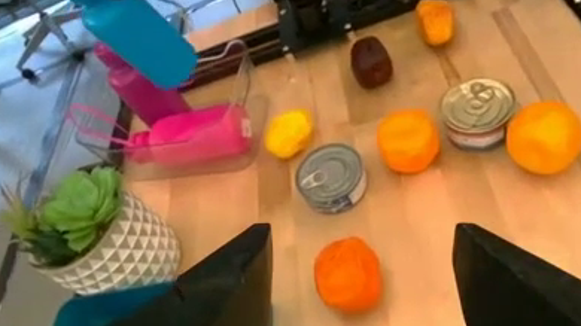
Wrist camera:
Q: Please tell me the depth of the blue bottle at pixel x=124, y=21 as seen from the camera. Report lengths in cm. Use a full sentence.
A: Measured from the camera, the blue bottle at pixel x=124, y=21 is 53.9 centimetres away.
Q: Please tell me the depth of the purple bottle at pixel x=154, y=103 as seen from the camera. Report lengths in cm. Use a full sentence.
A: Measured from the camera, the purple bottle at pixel x=154, y=103 is 73.2 centimetres away.
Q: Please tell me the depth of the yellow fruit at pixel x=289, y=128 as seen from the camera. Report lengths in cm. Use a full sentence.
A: Measured from the camera, the yellow fruit at pixel x=289, y=128 is 66.9 centimetres away.
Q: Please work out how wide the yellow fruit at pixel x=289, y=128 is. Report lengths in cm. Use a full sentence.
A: The estimated width of the yellow fruit at pixel x=289, y=128 is 7.1 centimetres.
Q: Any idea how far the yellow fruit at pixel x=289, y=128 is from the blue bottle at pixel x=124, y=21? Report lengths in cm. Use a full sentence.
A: A string stretched from the yellow fruit at pixel x=289, y=128 to the blue bottle at pixel x=124, y=21 would measure 24.9 centimetres.
